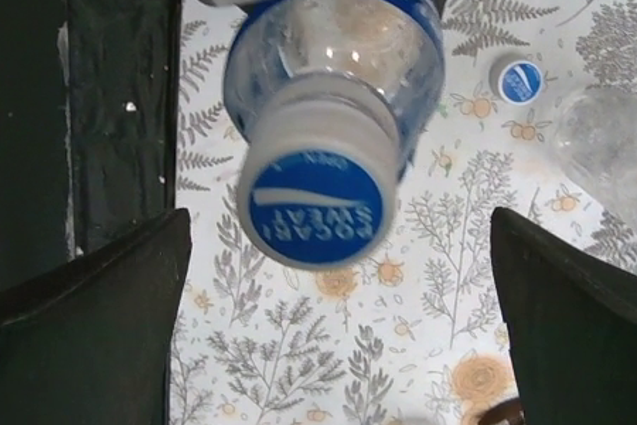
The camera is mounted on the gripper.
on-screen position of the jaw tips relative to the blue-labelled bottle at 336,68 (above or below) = below
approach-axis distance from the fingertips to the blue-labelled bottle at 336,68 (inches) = 0.5
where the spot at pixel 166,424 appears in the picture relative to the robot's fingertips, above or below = below
